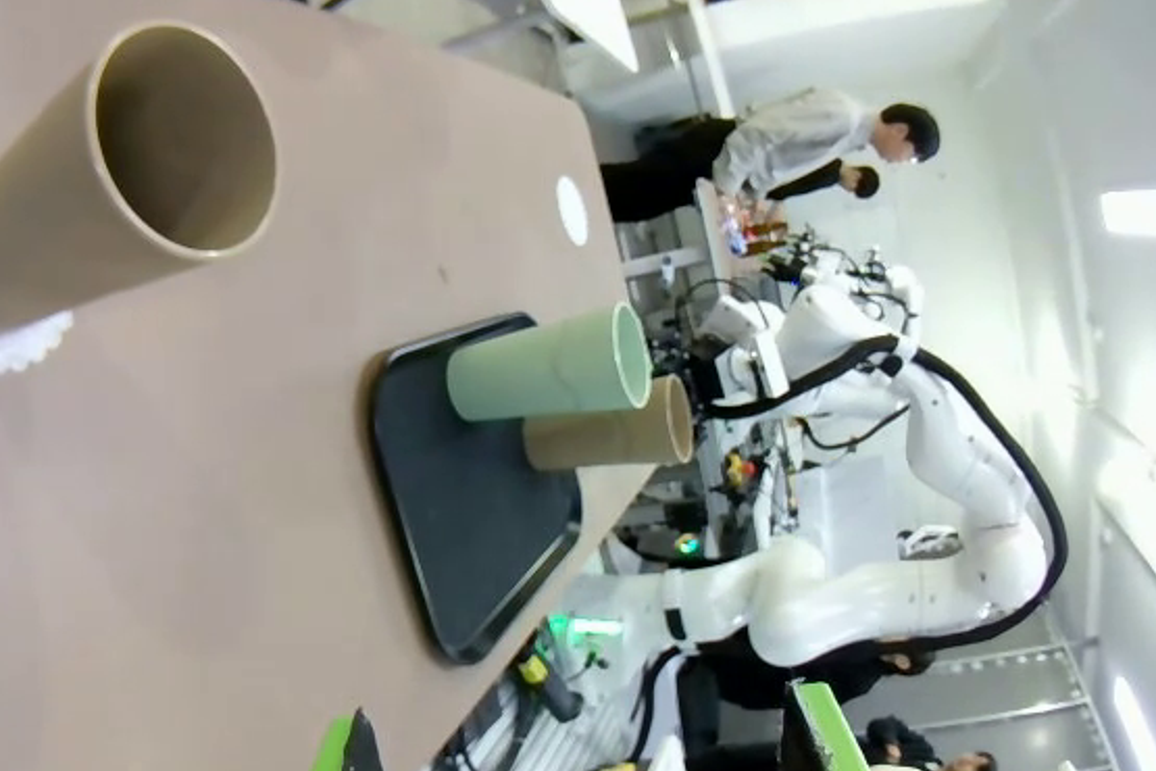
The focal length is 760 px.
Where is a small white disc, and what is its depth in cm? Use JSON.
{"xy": [573, 209], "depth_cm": 101.9}
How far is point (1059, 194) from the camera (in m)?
3.346
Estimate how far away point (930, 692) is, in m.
3.986
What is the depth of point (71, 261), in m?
0.214
